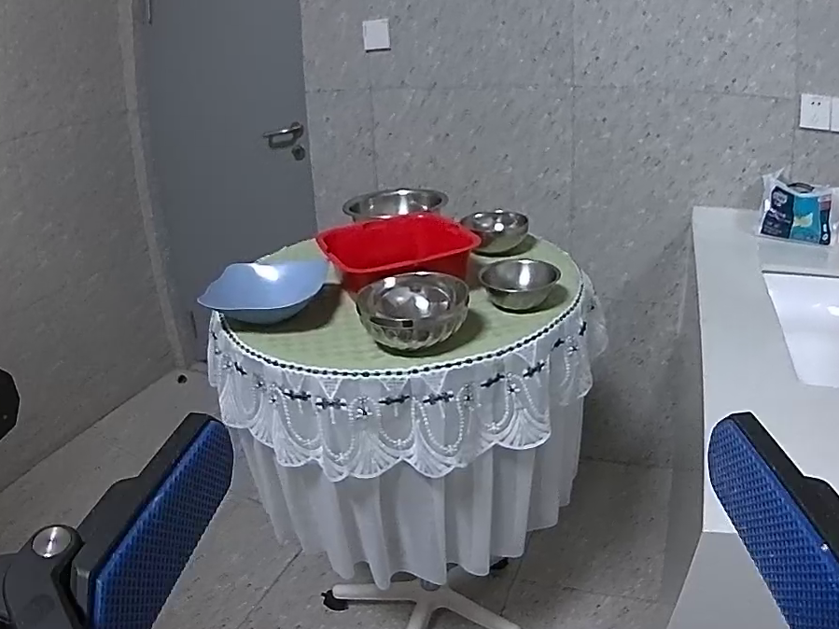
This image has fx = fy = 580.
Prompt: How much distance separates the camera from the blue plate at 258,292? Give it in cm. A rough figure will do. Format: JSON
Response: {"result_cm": 80}

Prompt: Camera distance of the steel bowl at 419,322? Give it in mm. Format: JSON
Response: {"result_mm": 644}

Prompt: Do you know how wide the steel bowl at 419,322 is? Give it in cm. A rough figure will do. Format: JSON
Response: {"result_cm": 13}

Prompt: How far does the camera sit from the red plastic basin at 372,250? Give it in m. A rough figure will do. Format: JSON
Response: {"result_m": 0.93}

